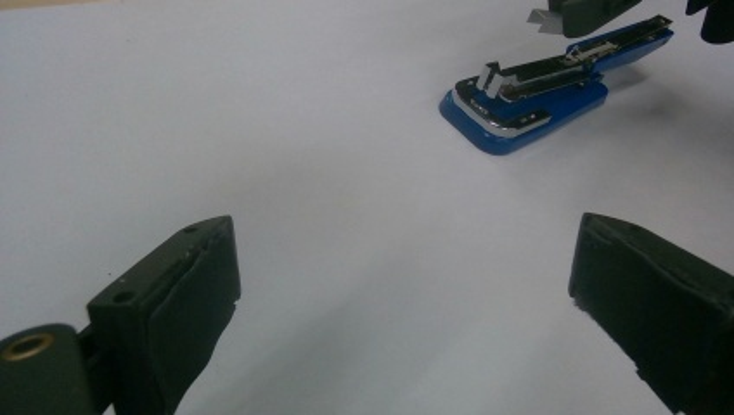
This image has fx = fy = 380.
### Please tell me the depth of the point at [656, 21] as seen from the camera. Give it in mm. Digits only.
296

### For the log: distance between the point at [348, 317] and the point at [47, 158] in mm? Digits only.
161

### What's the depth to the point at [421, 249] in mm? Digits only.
174

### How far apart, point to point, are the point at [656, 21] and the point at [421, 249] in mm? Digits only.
293

